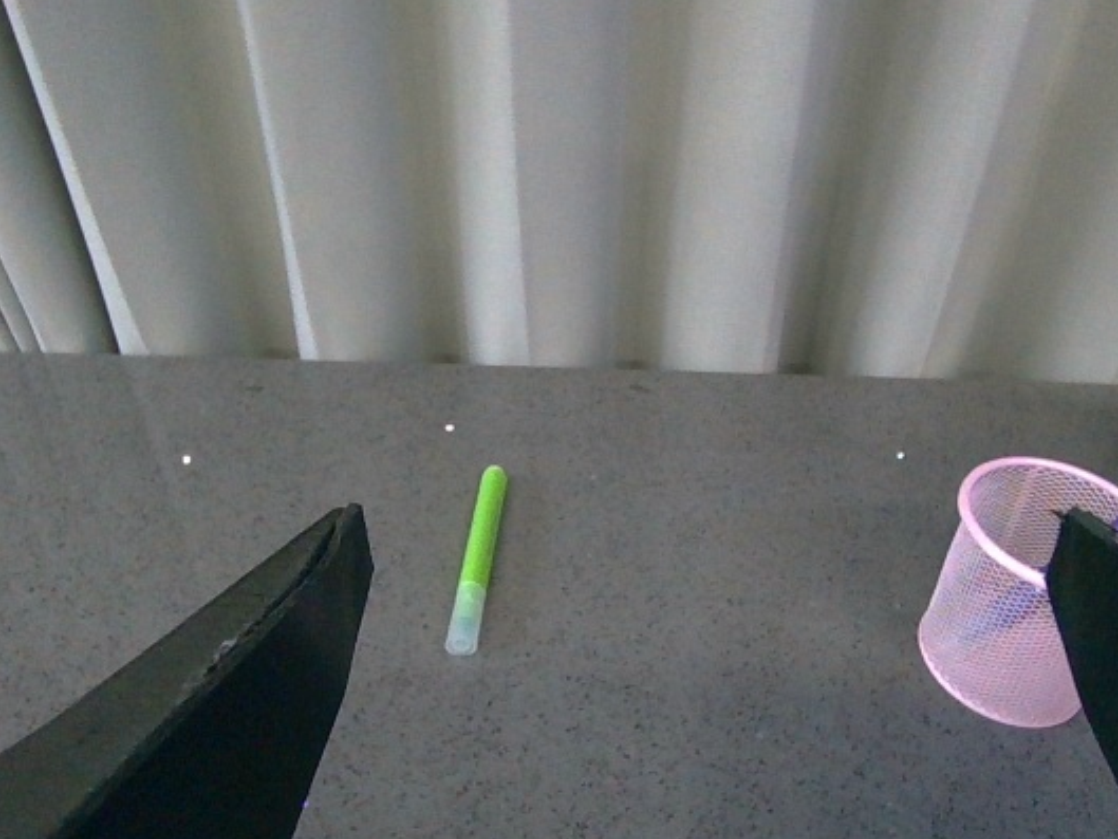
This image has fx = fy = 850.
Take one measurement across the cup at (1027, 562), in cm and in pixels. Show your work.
Real size ≈ 12.7 cm
Opposite edges: (986, 717), (1055, 462)
Size in pixels = √((1055 - 986)² + (717 - 462)²) = 264 px
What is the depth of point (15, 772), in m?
0.060
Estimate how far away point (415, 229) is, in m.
0.632
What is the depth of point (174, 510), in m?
0.500
